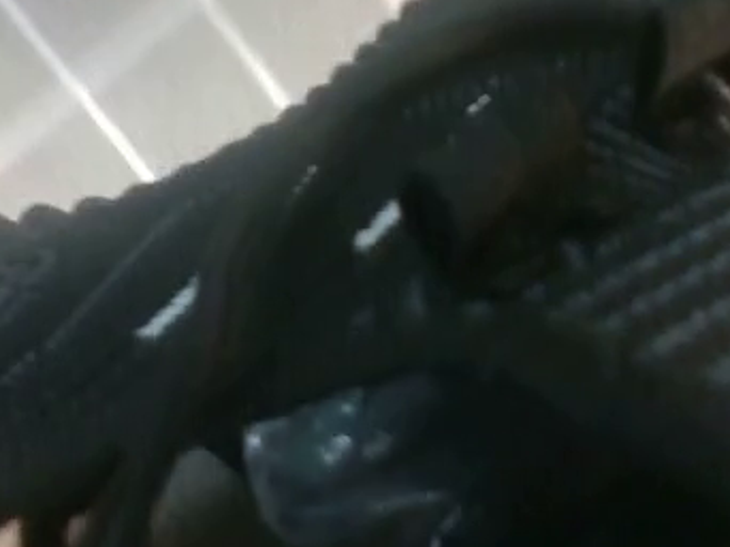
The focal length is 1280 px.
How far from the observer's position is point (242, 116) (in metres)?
0.329

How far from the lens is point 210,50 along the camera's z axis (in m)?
0.326

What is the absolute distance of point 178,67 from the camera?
325 millimetres

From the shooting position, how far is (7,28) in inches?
12.44

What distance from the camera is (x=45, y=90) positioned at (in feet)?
1.048

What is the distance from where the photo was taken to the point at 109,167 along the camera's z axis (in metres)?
0.324

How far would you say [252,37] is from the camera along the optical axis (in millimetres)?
328

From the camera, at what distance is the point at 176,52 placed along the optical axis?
32.4cm

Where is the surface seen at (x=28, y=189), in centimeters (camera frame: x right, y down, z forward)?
(-8.5, -2.1, 32.1)

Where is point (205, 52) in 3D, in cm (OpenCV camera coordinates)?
(-4.1, -5.6, 32.6)

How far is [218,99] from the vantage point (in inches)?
12.90
